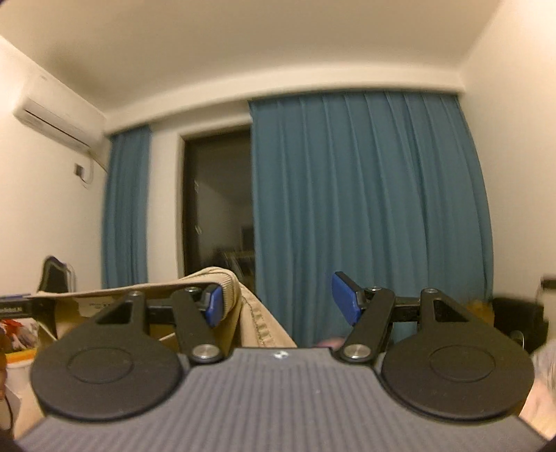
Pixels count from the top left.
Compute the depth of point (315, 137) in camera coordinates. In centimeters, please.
approximately 171.7 cm
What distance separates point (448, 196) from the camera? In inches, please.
approximately 59.6 in
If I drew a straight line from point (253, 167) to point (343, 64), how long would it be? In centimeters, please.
approximately 104.3 cm
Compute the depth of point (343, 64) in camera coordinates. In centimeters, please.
approximately 167.0 cm
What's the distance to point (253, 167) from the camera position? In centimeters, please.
approximately 174.5 cm
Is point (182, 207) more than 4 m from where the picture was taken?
no
